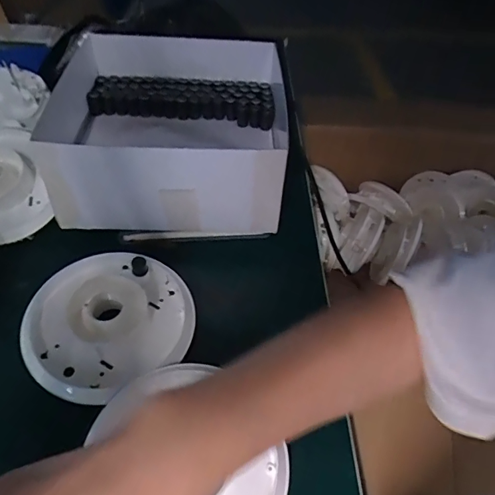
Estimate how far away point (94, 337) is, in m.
0.321
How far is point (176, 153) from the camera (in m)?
0.386
